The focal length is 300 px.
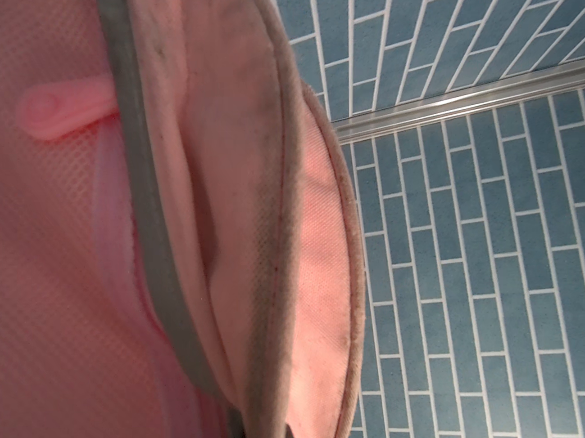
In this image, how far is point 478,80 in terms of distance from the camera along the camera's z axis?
0.586m

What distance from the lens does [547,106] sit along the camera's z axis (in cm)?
57.9

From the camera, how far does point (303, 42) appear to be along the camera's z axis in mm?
415

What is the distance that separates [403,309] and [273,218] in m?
0.566

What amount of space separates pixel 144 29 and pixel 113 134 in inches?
1.01

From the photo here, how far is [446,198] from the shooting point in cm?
59.2

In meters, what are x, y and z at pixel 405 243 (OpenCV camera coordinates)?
(0.210, 0.049, 0.595)

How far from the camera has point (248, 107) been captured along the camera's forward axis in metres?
0.084

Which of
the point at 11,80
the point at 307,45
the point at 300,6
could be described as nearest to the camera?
the point at 11,80

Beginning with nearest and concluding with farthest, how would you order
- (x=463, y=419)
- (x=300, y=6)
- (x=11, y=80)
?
(x=11, y=80)
(x=300, y=6)
(x=463, y=419)

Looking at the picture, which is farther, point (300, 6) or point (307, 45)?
point (307, 45)

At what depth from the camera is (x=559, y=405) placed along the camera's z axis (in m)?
0.500

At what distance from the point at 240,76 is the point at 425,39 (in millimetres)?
450

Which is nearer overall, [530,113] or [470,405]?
[470,405]

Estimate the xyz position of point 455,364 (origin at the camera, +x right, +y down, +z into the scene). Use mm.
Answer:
(289, 245, 541)

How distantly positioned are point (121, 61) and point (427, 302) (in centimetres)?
60.0

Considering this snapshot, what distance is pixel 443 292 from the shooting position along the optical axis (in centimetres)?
56.6

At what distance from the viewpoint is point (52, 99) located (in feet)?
0.237

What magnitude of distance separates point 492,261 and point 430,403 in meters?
0.261

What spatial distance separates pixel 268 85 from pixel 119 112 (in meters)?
0.039

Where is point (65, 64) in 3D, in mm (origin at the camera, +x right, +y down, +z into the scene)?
(-58, -36, 77)

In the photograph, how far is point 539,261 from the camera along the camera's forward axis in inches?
21.36
